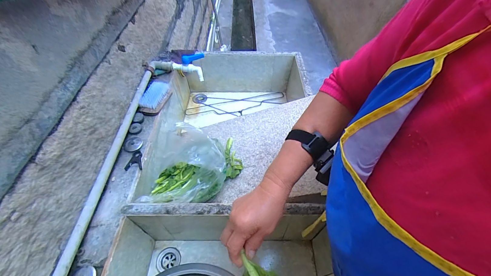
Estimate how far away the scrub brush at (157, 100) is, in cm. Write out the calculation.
Edges: (165, 82), (144, 114)
True size parallel to the image plane ~ 12.1 cm
Size in the image = sqrt((165 - 144)**2 + (114 - 82)**2) = 38 px
Focal length ~ 220 px
Distance = focal length * true size / size in the image = 220 * 12.1 / 38 = 70.1 cm
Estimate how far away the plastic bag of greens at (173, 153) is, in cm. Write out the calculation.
Edges: (142, 170), (225, 170)
True size parallel to the image plane ~ 21.5 cm
Size in the image = 225 - 142 = 83 px
Distance = focal length * true size / size in the image = 220 * 21.5 / 83 = 57.0 cm
